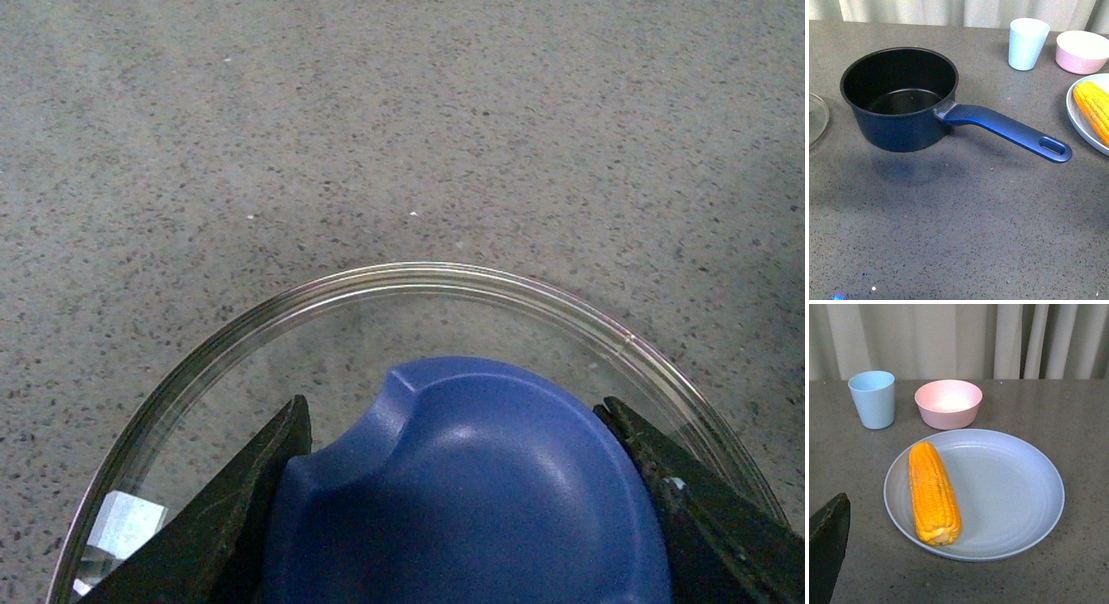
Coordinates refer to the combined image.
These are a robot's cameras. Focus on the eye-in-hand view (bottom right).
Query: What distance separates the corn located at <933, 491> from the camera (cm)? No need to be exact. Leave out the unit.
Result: 36
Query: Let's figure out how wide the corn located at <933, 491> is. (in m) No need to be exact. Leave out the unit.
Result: 0.05
